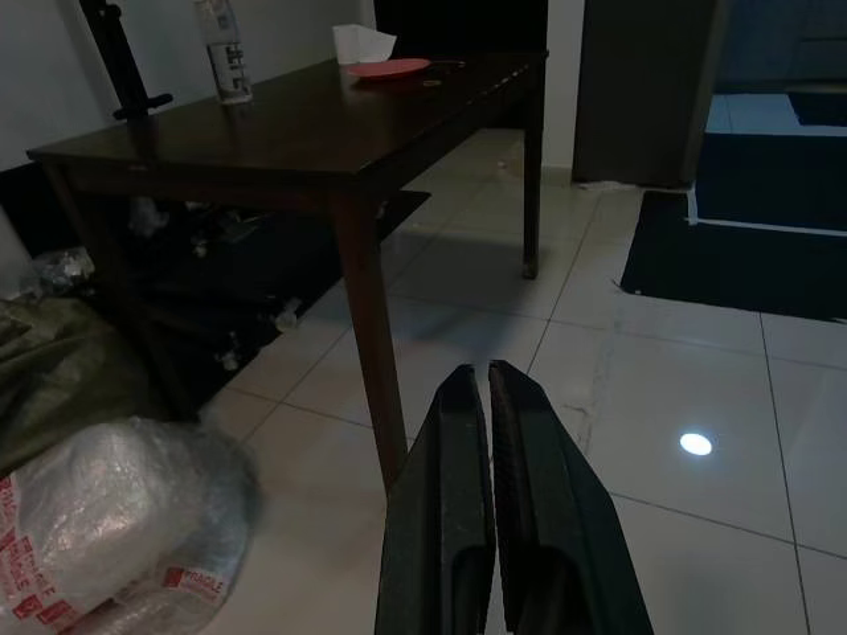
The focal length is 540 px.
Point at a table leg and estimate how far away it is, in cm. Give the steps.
Location: (531, 135)
Opposite edges: (528, 278), (535, 82)
Span in pixels = sqrt((535 - 528)^2 + (278 - 82)^2) = 196 px
True span ≈ 59.0 cm
Distance from the camera = focal length * true span / span in pixels = 540 * 59.0 / 196 = 162.6 cm
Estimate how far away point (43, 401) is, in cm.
91.8
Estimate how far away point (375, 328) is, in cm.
81.6
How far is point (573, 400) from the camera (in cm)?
127.0
